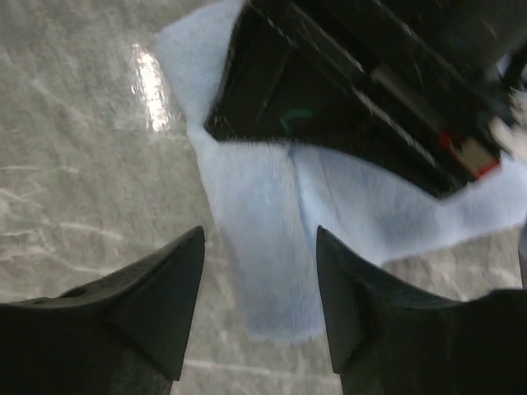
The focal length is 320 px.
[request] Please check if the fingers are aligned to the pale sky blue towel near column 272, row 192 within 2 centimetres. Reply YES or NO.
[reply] YES
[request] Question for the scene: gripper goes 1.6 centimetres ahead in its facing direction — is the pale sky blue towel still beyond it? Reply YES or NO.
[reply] YES
